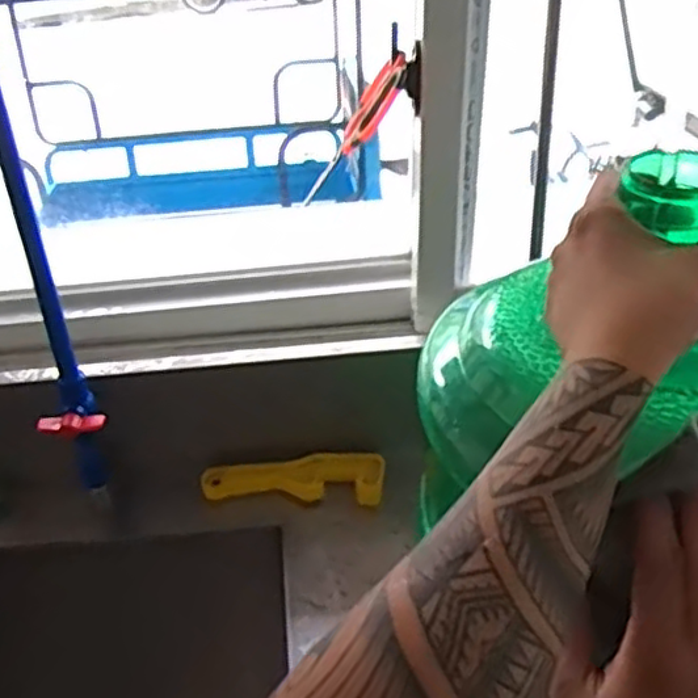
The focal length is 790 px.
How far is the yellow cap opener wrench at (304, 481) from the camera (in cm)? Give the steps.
Edge pixels: (200, 479), (384, 479)
True size parallel to the image plane ≈ 20.9 cm
Apparent size = 384 - 200 = 184 px
Depth = focal length * true size / apparent size = 790 * 20.9 / 184 = 89.7 cm
